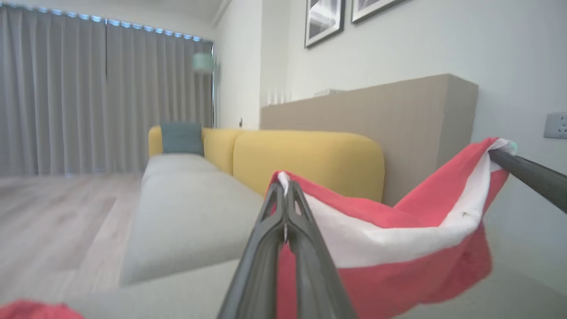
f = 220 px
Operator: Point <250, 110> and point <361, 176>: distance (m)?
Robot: Roughly 1.650 m.
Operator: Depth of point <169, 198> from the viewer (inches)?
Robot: Roughly 37.2 in.
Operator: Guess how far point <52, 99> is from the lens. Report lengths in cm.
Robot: Roughly 263.8 cm.
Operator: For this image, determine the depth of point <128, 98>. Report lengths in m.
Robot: Roughly 3.070 m.
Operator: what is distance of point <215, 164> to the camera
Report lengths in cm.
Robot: Roughly 214.9 cm.
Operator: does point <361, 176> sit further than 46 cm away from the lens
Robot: Yes.
